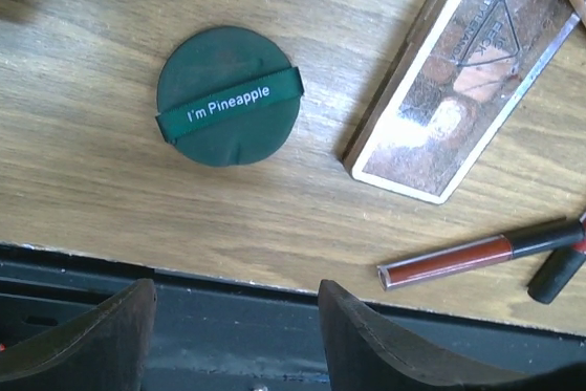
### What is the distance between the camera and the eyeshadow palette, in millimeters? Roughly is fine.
156

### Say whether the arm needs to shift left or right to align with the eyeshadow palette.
right

